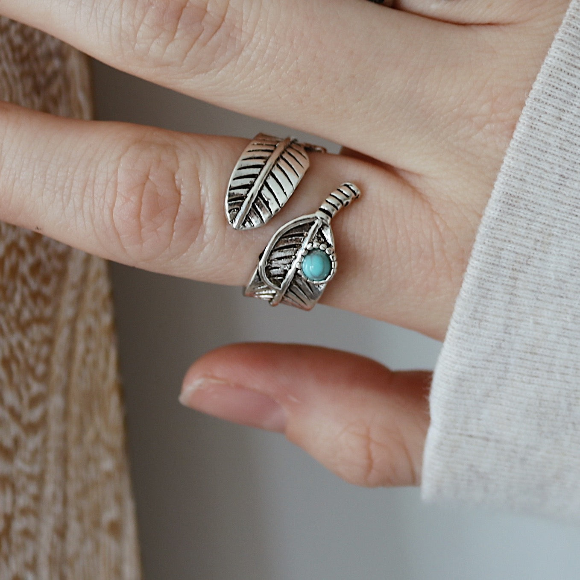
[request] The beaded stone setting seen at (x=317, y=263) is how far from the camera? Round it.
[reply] Roughly 5 inches
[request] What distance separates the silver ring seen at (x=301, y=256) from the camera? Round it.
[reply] Roughly 6 inches
